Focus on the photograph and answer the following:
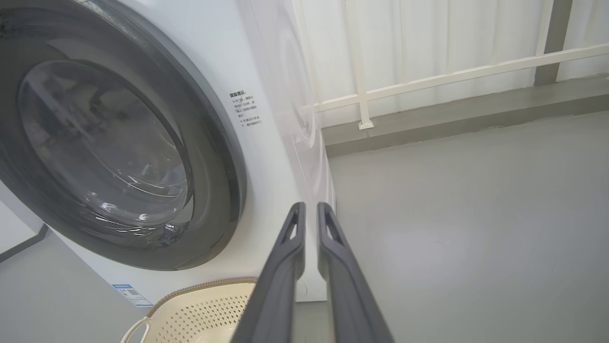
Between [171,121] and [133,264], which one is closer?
[171,121]

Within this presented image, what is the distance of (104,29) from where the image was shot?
0.787 feet

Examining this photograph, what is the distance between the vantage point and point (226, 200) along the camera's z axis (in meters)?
0.34

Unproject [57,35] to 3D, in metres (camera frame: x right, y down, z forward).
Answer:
(-0.288, -0.162, 0.254)

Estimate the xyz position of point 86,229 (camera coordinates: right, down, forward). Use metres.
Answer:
(-0.419, 0.111, 0.439)

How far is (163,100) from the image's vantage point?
282 mm

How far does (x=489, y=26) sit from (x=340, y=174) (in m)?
0.84

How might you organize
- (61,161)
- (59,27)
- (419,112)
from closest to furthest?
(59,27) < (61,161) < (419,112)

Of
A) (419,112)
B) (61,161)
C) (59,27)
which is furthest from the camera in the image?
(419,112)

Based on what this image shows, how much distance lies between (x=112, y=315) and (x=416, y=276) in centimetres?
86.7

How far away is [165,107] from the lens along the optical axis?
0.952 ft

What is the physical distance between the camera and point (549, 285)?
426 mm

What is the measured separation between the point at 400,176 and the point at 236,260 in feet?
2.17

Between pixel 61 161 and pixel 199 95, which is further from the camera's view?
pixel 61 161

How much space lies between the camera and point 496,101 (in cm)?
100.3

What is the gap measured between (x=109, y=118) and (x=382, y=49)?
3.266ft

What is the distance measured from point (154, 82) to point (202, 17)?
0.09 m

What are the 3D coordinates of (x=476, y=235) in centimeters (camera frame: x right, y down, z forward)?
(44.2, 15.9, 57.2)

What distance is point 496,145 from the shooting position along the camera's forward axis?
85.5 cm

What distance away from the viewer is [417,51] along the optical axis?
96.2 cm

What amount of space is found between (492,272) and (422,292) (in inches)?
6.25

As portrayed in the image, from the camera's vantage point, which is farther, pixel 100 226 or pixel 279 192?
pixel 100 226

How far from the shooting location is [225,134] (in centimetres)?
29.9
